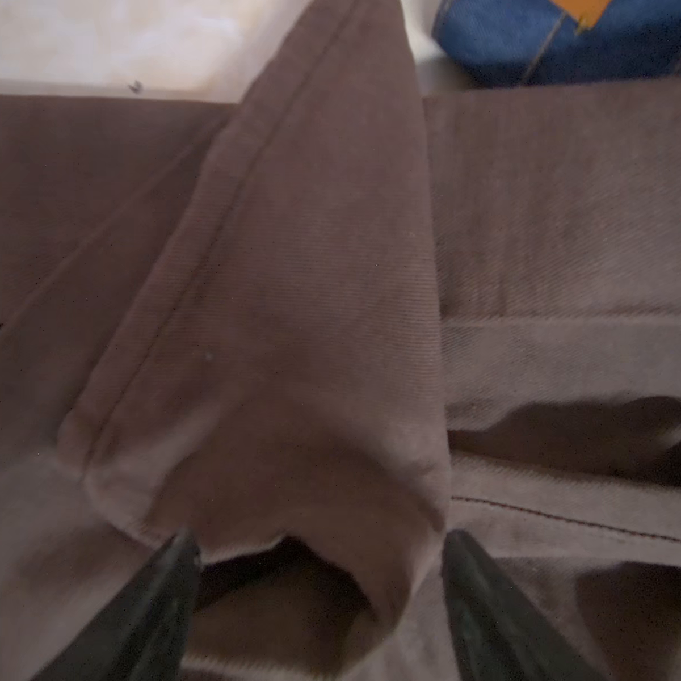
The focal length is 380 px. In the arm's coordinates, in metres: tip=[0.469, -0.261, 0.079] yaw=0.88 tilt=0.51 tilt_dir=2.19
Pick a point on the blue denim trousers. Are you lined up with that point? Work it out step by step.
Blue denim trousers: pixel (621, 41)
Where the gripper would land: (300, 489)
Error right in the image ≈ 0.113 m
Error up in the image ≈ 0.148 m
Image right, in the arm's axes = (cos(yaw), sin(yaw)) = (cos(0.88), sin(0.88)) = (0.637, 0.771)
Image up, in the arm's axes = (-sin(yaw), cos(yaw)) = (-0.771, 0.637)
Move = error right × image right + error up × image up = 0.113 × (0.637, 0.771) + 0.148 × (-0.771, 0.637) = (-0.042, 0.181) m
Goal = tip + move = (0.469, -0.261) + (-0.042, 0.181) = (0.427, -0.080) m
Length of the move = √((-0.042)² + 0.181²) = 0.186 m
Lined up (within 0.02 m)? 0.186 ≥ 0.02, so no
